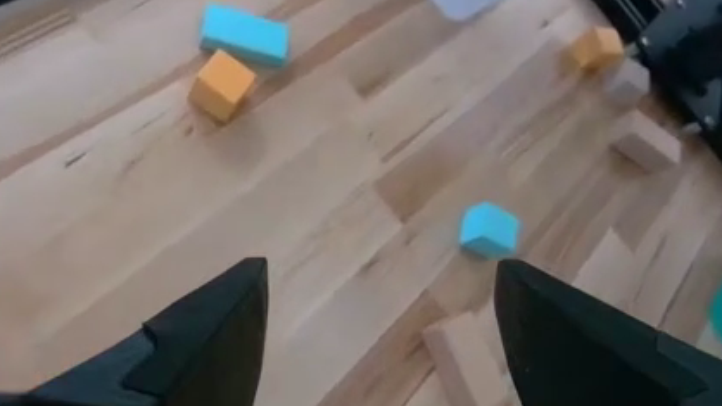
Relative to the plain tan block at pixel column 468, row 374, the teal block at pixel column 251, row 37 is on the left in the image.
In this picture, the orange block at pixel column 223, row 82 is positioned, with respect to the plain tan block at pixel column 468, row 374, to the left.
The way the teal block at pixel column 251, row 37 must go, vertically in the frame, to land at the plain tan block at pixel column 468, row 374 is down.
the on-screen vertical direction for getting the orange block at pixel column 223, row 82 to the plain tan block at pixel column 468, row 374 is down
